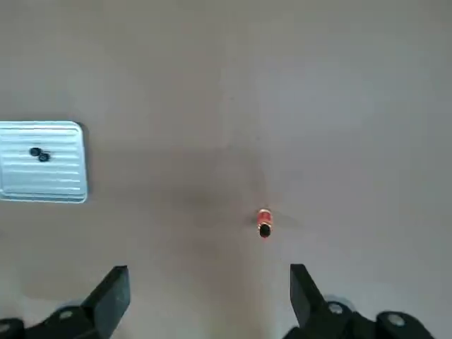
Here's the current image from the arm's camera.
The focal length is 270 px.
How far apart sideways are the gripper tips and the slim red-capped oil bottle, and in what direction (mm)? Roughly is fine.
It comes to 87 mm right.
What's the approach distance from the fingertips to the slim red-capped oil bottle (mm)? Roughly is fine.
Still 408 mm.
